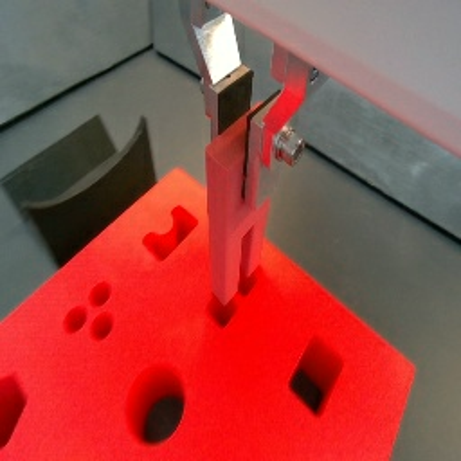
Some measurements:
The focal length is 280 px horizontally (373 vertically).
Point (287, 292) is 5.0 cm above the table.
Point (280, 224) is 0.0 cm above the table.
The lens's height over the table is 22.8 cm.
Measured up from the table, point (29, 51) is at 5.2 cm.
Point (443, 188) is 3.0 cm above the table.
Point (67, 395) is 5.0 cm above the table.
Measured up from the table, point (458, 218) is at 1.7 cm.
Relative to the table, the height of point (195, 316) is 5.0 cm.
